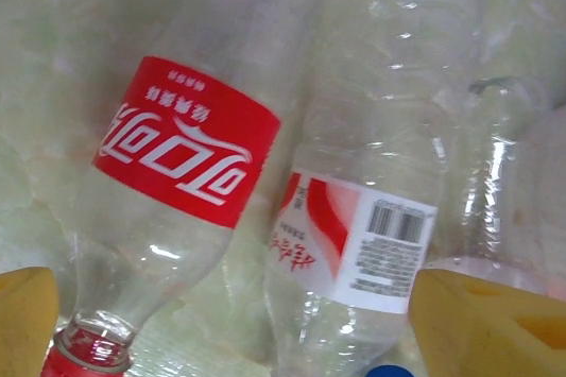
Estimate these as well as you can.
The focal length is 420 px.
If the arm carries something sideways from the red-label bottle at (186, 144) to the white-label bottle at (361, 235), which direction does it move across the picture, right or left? right
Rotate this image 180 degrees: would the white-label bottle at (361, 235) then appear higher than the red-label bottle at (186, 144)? yes
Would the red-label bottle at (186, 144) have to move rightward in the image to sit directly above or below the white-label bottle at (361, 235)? yes
